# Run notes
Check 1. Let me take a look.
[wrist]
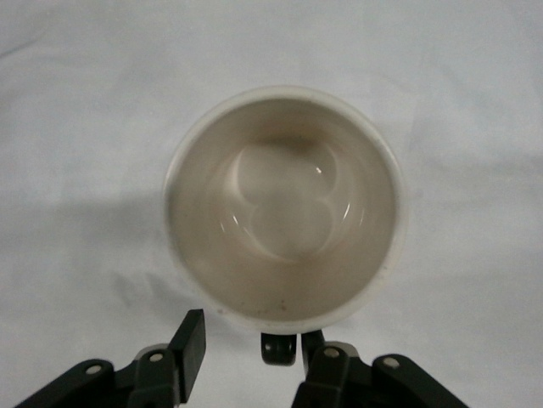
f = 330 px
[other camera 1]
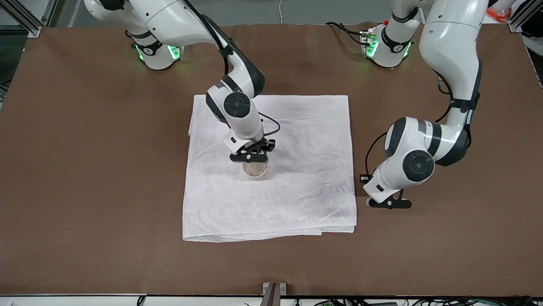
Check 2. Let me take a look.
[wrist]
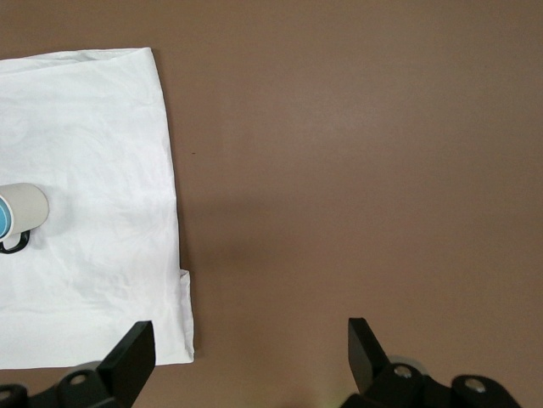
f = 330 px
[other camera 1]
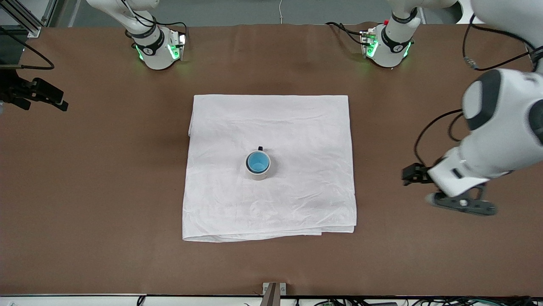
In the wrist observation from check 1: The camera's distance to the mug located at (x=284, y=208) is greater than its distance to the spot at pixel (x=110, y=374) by eighty-seven millimetres.
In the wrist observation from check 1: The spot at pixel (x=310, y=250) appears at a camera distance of one hundred ninety-five millimetres.
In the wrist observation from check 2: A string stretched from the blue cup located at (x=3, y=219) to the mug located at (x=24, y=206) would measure forty-five millimetres.
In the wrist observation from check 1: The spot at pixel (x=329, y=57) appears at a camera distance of one hundred ninety-seven millimetres.
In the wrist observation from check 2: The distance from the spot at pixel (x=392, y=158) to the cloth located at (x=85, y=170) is five hundred seventy-one millimetres.
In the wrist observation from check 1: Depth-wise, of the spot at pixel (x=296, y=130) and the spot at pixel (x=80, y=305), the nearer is the spot at pixel (x=296, y=130).
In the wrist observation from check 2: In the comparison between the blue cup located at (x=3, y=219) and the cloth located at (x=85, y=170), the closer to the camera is the blue cup.
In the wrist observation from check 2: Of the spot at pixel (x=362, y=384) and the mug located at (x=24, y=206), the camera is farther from the mug located at (x=24, y=206).
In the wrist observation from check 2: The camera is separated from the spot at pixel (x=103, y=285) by six hundred thirty-five millimetres.
